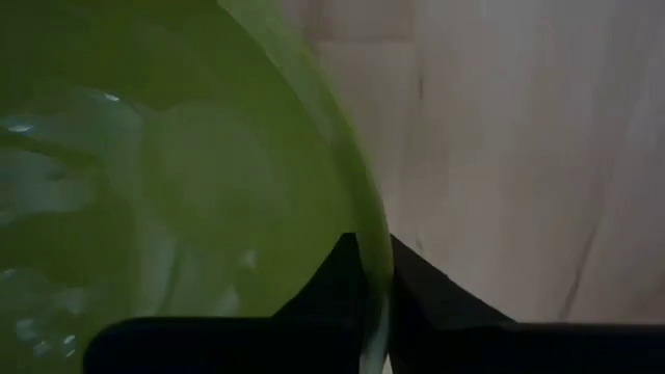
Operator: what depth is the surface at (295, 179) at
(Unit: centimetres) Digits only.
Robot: 12.5
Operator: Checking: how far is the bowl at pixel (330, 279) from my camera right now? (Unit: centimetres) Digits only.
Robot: 7.3
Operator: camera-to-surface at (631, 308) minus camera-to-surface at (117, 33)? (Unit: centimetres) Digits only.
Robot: 4.5
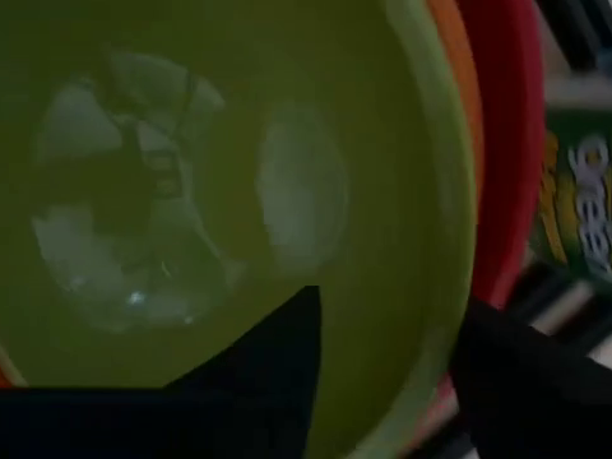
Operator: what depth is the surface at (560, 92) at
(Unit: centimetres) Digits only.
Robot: 17.3
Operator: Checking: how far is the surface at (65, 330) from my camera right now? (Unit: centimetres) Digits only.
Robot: 15.4
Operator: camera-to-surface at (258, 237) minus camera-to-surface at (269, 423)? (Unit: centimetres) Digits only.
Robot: 8.8
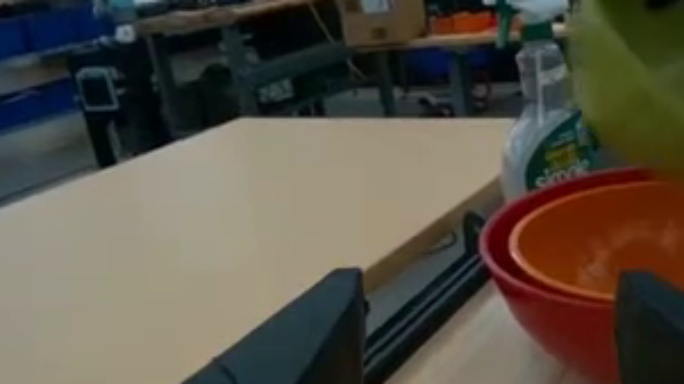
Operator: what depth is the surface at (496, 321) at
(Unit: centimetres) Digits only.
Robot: 65.2
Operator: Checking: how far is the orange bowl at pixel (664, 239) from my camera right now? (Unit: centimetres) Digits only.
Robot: 57.4
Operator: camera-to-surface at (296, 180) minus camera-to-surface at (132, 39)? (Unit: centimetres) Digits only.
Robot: -258.6
